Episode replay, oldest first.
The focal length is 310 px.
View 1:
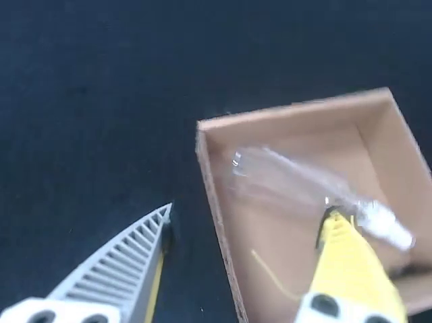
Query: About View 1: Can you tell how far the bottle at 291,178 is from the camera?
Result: About 26.8cm
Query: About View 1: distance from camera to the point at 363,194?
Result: About 26.7cm
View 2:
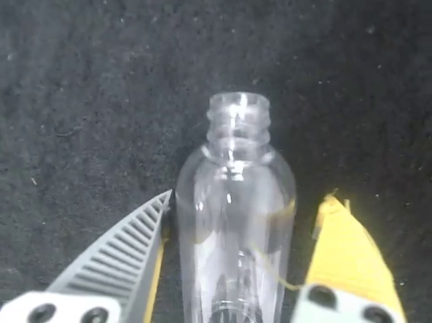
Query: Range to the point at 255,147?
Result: About 10.5cm
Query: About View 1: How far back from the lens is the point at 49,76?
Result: About 28.6cm
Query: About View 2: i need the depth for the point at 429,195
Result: About 12.9cm
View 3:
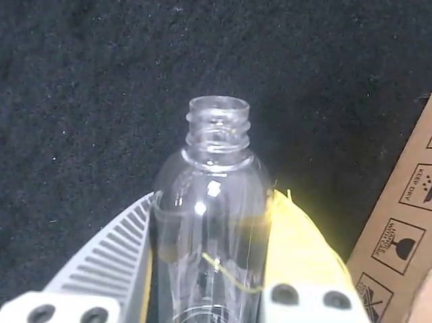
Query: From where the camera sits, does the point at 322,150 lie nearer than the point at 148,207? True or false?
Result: False
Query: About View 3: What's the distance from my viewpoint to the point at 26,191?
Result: About 15.3cm
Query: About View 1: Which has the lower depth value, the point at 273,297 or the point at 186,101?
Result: The point at 273,297
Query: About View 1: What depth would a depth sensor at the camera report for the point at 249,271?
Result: About 24.3cm
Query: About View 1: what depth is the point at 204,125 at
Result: About 23.3cm
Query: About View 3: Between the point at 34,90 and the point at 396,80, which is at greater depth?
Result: The point at 396,80
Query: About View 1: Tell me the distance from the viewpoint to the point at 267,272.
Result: About 24.4cm
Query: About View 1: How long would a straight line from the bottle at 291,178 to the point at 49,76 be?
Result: About 24.0cm
